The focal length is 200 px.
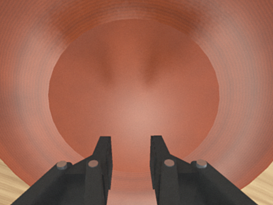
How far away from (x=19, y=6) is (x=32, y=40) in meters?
0.02

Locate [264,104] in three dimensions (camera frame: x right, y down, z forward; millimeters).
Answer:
(99, 2, 162)

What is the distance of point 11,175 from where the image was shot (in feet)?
0.71

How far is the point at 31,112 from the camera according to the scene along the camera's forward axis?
0.560 feet

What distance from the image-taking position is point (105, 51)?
0.502ft

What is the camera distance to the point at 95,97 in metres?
0.17

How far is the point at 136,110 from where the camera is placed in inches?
6.90

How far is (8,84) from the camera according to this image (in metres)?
0.15

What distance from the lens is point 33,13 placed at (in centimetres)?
13.2

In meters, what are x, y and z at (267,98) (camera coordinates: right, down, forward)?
(0.100, -0.003, 0.159)

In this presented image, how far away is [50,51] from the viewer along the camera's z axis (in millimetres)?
150

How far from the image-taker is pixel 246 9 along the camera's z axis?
0.431ft

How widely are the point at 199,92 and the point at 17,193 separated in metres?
0.23
